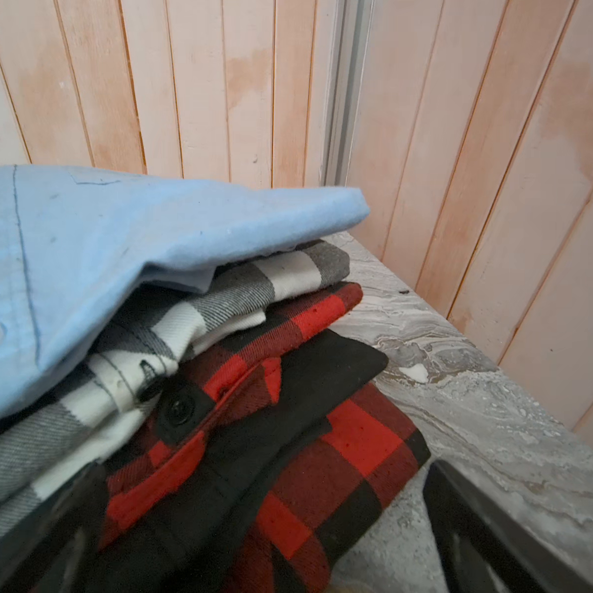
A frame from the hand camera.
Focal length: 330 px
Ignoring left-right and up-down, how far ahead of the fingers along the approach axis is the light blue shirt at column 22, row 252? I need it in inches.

2.7 inches.

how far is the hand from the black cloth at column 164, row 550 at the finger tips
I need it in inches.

2.1 inches.

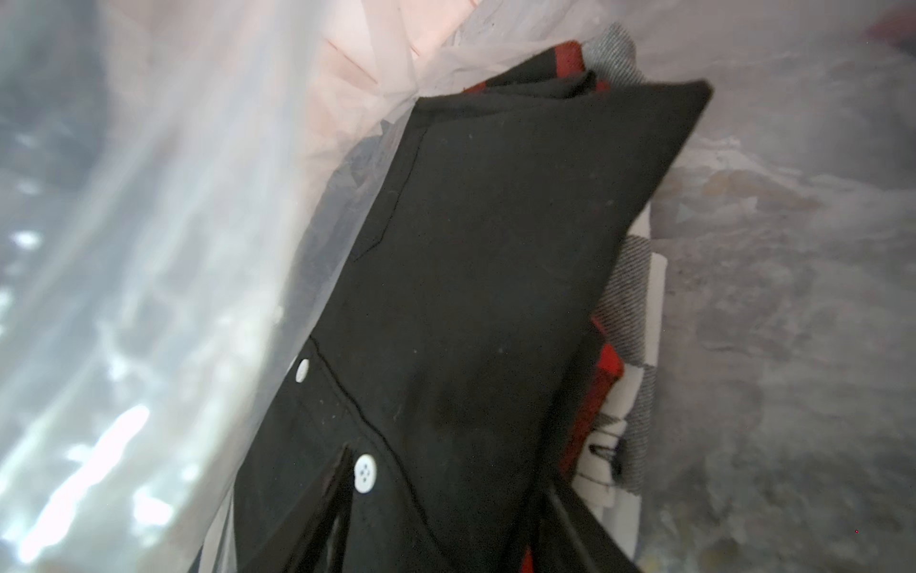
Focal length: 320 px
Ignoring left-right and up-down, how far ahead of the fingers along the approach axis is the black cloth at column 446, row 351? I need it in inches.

1.2 inches.

